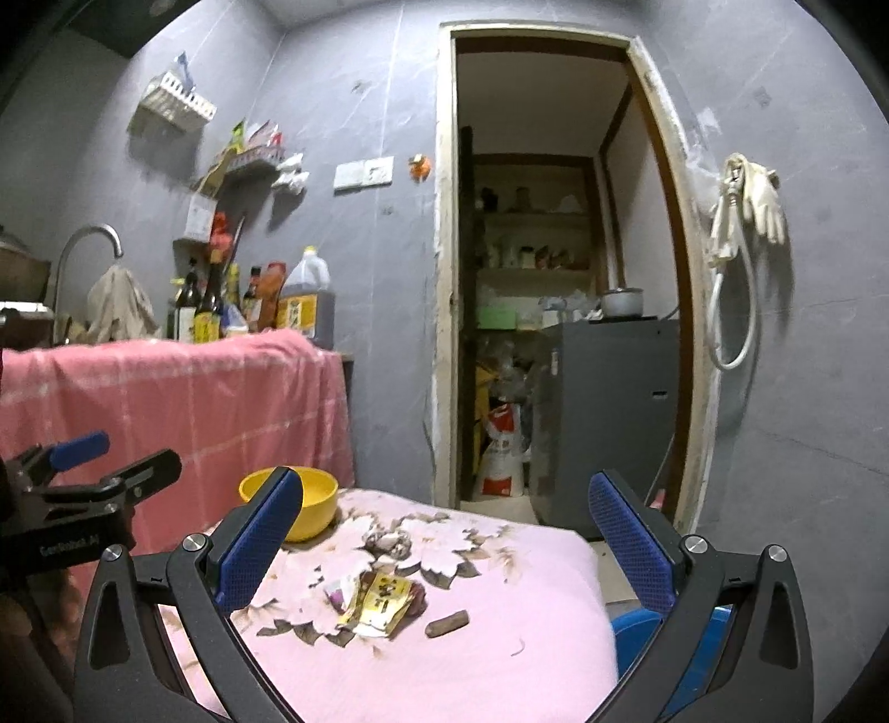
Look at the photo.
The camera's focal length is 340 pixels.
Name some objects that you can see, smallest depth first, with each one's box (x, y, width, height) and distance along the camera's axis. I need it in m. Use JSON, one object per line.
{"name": "brown cylindrical object", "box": [425, 610, 45, 28], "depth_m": 0.241}
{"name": "yellow food packet", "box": [339, 572, 78, 63], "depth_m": 0.251}
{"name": "crumpled plastic wrapper", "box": [366, 529, 45, 32], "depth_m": 0.344}
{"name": "yellow plastic bowl", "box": [238, 467, 100, 76], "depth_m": 0.373}
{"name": "dark glass bottle", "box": [194, 250, 29, 93], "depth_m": 0.674}
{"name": "dark glass bottle", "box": [172, 258, 29, 85], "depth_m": 0.695}
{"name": "white plastic jug", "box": [284, 246, 47, 47], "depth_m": 0.718}
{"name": "white plastic basket", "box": [226, 145, 60, 33], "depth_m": 0.756}
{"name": "dark glass bottle", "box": [242, 266, 20, 67], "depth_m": 0.791}
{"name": "gray metal cabinet", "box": [529, 319, 150, 220], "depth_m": 1.088}
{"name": "metal cooking pot", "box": [601, 288, 42, 31], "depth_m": 1.210}

